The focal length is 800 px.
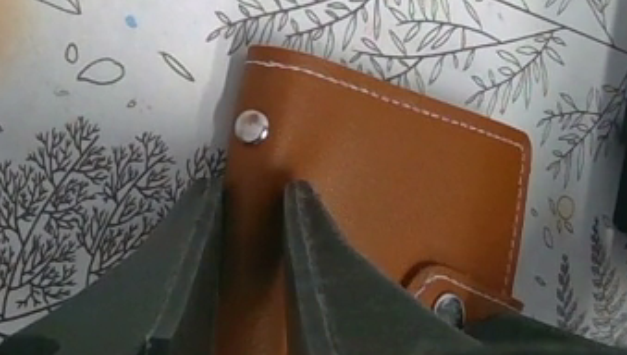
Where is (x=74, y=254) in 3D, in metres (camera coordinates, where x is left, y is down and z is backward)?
(0.041, 0.013, -0.137)

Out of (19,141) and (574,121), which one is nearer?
(19,141)

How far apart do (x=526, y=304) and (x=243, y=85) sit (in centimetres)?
11.4

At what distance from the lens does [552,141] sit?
223mm

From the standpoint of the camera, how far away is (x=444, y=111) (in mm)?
174

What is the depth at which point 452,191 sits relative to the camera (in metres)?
0.177

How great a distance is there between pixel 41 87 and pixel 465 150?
0.093 m

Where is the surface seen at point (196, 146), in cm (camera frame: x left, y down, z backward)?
(2.2, -0.6, -15.0)

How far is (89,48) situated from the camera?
5.26 inches

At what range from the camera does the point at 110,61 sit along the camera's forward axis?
5.37 inches

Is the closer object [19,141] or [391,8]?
[19,141]

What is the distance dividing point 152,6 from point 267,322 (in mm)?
61

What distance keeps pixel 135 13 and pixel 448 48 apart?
84mm

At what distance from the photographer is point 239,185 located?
14.8cm

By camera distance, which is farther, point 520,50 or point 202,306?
point 520,50

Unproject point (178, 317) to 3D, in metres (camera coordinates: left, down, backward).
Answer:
(0.014, 0.014, -0.084)

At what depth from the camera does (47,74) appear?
5.09 inches

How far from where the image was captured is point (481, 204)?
183 mm

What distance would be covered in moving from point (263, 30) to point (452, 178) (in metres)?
0.054

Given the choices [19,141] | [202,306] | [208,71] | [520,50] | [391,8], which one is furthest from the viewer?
[520,50]

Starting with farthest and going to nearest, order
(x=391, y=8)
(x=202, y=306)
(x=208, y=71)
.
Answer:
(x=391, y=8), (x=208, y=71), (x=202, y=306)

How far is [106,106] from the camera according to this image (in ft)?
0.450
